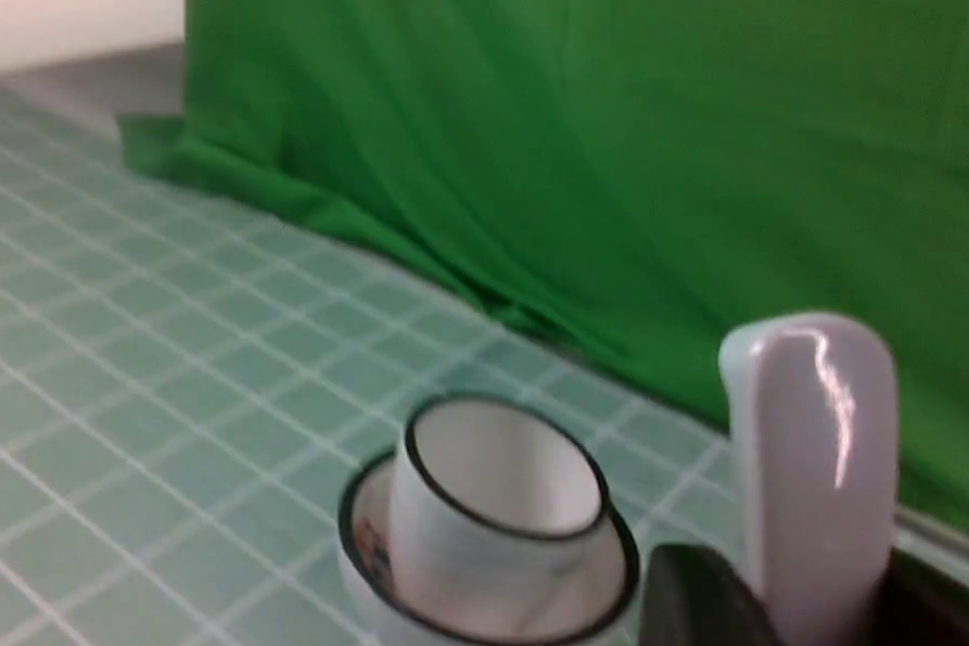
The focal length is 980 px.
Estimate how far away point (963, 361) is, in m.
0.472
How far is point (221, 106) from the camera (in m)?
0.718
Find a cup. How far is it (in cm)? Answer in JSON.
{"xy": [498, 492], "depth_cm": 39.1}
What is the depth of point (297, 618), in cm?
39.6
